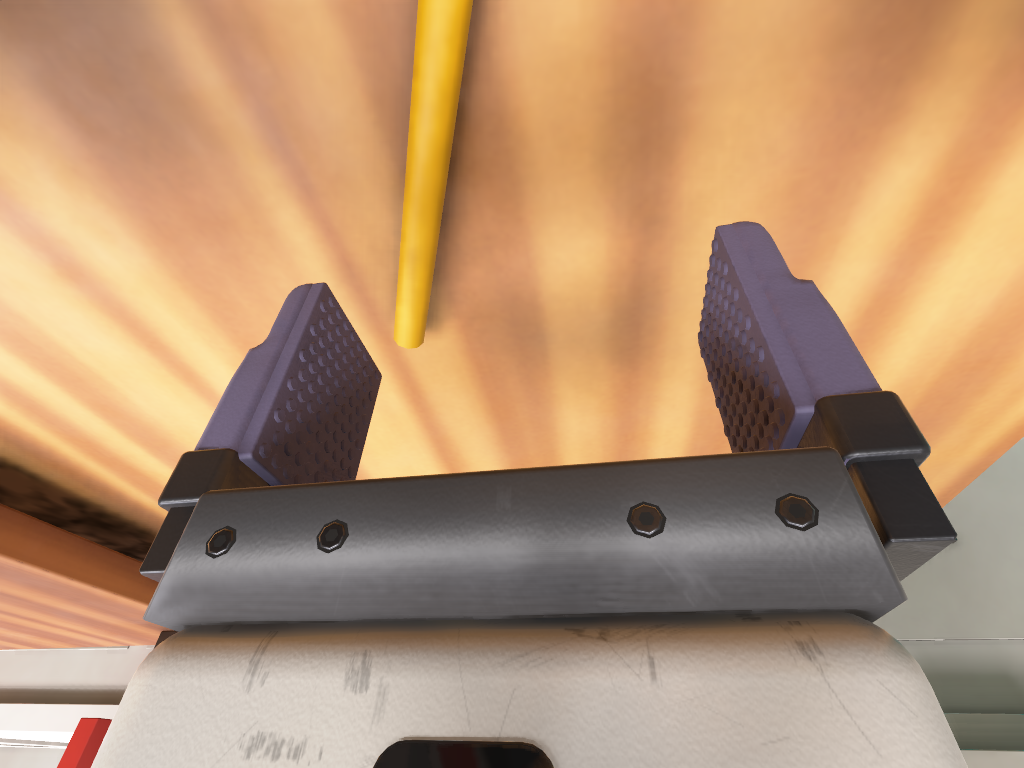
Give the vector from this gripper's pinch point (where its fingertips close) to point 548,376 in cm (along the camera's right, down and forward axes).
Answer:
(1.4, 1.6, 8.2)

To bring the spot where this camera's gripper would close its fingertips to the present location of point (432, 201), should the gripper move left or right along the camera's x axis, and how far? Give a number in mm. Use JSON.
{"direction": "left", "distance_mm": 25}

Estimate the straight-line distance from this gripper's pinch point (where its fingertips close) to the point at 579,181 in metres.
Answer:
0.046

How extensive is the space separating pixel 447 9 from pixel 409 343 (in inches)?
4.13

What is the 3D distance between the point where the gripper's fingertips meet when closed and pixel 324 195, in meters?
0.074

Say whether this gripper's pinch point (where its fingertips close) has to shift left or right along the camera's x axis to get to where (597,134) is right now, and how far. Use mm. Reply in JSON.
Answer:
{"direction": "right", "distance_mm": 21}

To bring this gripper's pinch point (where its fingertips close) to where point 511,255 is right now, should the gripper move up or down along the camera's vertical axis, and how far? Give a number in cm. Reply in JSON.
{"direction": "up", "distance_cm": 2.4}

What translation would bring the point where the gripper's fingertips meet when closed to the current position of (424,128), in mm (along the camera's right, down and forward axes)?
(-25, -45, -9)

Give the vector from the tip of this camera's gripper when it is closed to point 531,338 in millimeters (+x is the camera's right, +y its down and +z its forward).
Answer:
(5, 1, 64)

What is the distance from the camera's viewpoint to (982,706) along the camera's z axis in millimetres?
785

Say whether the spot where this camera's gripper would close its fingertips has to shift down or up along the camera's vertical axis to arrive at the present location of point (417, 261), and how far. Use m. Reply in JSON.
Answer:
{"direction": "up", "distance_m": 0.019}

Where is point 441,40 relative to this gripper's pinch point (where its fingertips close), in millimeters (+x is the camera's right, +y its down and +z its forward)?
(-18, -56, -24)

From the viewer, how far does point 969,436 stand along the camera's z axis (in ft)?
0.786

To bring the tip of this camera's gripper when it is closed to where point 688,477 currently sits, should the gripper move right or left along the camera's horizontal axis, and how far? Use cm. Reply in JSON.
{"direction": "right", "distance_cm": 2.1}

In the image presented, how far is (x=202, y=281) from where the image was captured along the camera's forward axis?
17.6 cm

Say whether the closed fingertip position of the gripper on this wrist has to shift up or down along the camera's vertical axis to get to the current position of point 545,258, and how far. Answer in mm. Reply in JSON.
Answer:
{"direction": "up", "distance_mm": 24}

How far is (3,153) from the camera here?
0.462 feet

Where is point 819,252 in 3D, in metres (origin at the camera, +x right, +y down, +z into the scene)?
(0.102, -0.044, 0.160)
